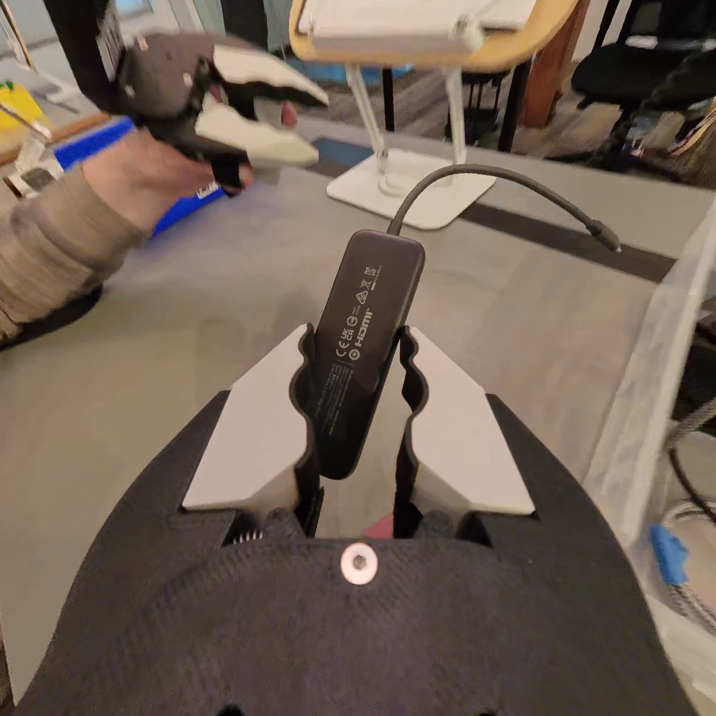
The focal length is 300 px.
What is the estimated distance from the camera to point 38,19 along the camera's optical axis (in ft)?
10.171

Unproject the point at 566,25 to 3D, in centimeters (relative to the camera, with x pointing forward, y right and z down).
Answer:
(174.6, 121.3, -193.3)

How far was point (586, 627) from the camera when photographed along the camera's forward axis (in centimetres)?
4.3

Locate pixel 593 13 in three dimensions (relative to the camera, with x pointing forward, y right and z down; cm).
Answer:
(224.2, 175.8, -257.1)

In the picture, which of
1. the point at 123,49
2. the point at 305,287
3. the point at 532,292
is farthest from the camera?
the point at 305,287

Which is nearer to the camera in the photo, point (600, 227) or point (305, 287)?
point (600, 227)

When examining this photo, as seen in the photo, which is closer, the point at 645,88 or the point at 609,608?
the point at 609,608

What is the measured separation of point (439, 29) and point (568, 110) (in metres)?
2.920

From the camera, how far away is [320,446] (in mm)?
139

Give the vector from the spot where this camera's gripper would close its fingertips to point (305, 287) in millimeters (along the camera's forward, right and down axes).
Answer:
(217, -64, -72)

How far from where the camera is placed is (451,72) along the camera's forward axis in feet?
1.028

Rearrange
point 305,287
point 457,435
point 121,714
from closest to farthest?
point 121,714, point 457,435, point 305,287

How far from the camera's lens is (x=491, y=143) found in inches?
83.65

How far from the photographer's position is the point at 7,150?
126.3 cm

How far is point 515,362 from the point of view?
27.1cm

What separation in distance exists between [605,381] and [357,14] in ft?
1.484

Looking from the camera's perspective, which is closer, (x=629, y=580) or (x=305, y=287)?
(x=629, y=580)

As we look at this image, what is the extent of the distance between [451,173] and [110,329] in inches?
16.80

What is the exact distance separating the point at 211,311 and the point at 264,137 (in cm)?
21.0

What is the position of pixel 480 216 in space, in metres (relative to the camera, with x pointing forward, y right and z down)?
(0.397, 0.163, -0.187)

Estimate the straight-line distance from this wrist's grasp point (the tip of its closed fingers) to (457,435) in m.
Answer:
0.086

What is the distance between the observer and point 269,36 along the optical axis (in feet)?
13.782

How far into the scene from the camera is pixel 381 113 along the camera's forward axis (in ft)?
9.008

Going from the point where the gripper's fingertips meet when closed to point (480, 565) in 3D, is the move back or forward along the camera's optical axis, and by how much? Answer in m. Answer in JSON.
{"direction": "back", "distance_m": 0.103}

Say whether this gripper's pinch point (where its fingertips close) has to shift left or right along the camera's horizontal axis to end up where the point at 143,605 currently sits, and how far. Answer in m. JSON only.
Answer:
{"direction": "left", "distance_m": 0.033}

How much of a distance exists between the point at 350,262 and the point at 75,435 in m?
0.337

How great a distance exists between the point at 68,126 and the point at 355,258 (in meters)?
2.044
